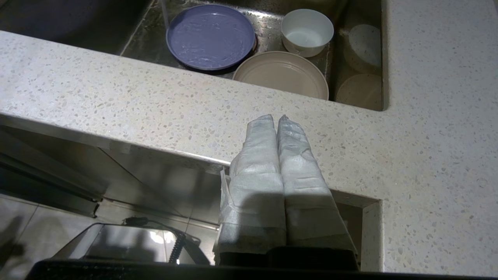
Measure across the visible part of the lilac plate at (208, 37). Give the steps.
Physical span ~ 19.9 cm
Endpoints: (166, 37), (255, 37)
Span in the image = 255 - 166 = 89 px
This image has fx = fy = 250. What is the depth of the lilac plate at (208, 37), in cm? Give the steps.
Depth = focal length * physical span / span in the image = 250 * 19.9 / 89 = 55.9 cm
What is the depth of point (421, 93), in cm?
27.8
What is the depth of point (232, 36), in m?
0.576
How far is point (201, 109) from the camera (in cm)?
25.6
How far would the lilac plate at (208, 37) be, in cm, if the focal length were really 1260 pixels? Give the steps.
Depth = focal length * physical span / span in the image = 1260 * 19.9 / 89 = 281.7 cm
